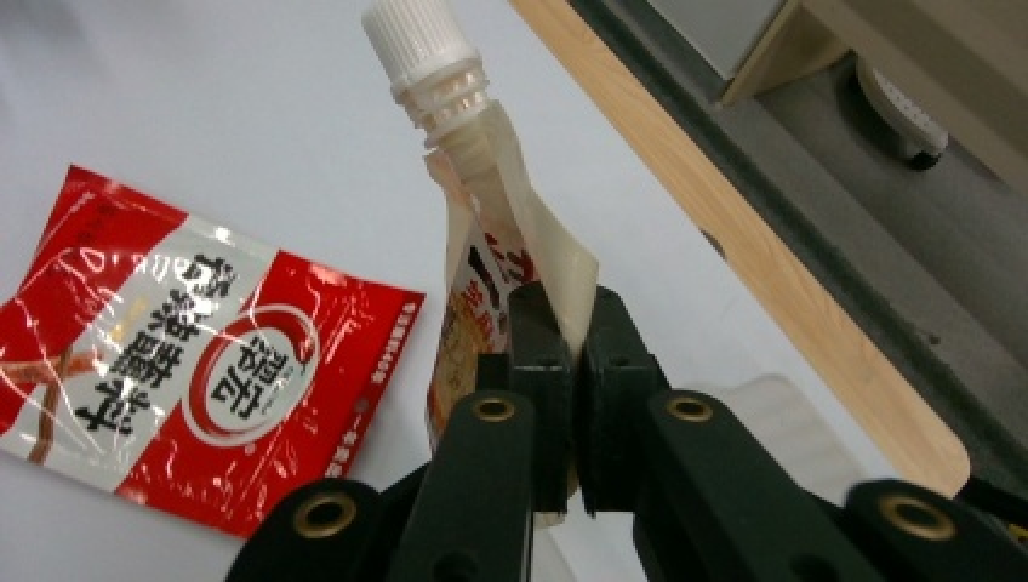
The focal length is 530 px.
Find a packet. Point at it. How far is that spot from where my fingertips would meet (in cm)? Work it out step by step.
Where the fingertips would meet: pixel (554, 330), depth ≈ 11.2 cm
Packet: pixel (202, 352), depth ≈ 29.3 cm
Ahead = object depth − fingertip depth = 29.3 − 11.2 = 18.1 cm
Right of the fingertips ≈ -18.2 cm
Down from the fingertips ≈ 2.6 cm
Straight-line distance = √(ahead² + right² + down²) = √(18.1² + (-18.2)² + 2.6²) = 25.8 cm
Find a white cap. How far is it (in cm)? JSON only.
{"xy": [413, 30], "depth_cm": 8.8}
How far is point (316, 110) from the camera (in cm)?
40.0
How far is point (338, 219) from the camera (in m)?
0.357
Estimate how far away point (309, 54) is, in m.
0.427
